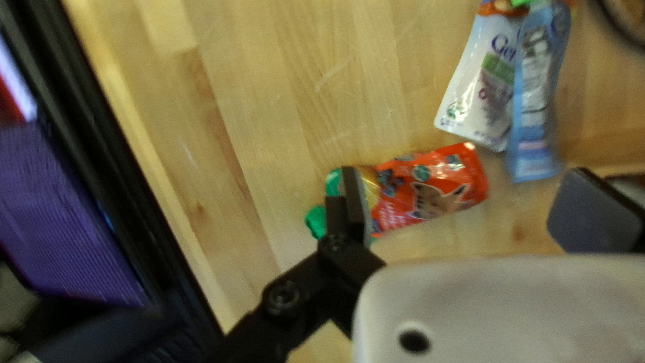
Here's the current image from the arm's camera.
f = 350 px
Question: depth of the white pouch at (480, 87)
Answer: The camera's distance to the white pouch at (480, 87) comes out to 0.260m.

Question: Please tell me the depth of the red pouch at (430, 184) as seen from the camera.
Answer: Measured from the camera, the red pouch at (430, 184) is 0.274m away.

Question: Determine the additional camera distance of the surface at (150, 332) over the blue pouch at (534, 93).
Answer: Measured from the camera, the surface at (150, 332) sits behind the blue pouch at (534, 93) by 0.328m.

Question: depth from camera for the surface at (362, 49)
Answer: Seen from the camera, the surface at (362, 49) lies at a depth of 0.264m.

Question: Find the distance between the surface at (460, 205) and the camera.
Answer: The estimated depth of the surface at (460, 205) from the camera is 0.264m.

